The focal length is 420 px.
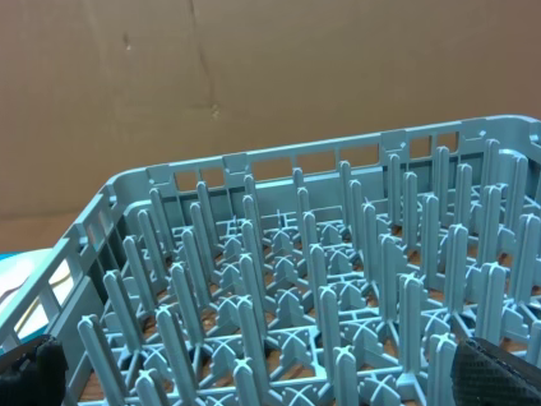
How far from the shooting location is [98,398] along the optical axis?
31.3 cm

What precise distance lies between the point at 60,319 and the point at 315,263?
20.6 cm

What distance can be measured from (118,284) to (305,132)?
1.195 ft

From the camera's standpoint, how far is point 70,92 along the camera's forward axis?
601 mm

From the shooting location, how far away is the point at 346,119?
1.920 feet

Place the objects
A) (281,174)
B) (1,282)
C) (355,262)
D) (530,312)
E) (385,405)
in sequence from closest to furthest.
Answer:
1. (385,405)
2. (530,312)
3. (355,262)
4. (1,282)
5. (281,174)

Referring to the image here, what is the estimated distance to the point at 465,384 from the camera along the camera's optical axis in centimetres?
9.1

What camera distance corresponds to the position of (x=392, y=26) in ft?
1.75

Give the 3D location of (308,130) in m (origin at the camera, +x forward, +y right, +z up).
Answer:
(0.596, 0.053, 0.103)

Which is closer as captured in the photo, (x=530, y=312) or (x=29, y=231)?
(x=530, y=312)

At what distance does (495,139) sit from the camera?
476mm

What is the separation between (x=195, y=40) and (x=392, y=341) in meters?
0.45

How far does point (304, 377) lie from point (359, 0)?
450 mm

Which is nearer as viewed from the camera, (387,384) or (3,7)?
(387,384)

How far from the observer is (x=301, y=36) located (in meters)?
0.55

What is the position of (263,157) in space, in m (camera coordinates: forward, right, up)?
(0.495, -0.009, 0.054)

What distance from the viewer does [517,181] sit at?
1.382 feet

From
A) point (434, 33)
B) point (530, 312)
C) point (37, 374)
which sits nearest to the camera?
point (37, 374)

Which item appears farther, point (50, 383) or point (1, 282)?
point (1, 282)

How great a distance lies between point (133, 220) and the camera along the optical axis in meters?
0.49

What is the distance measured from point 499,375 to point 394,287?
0.25m

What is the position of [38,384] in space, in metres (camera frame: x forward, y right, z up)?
(0.083, -0.048, -0.037)

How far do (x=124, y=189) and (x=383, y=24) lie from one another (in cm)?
38.5
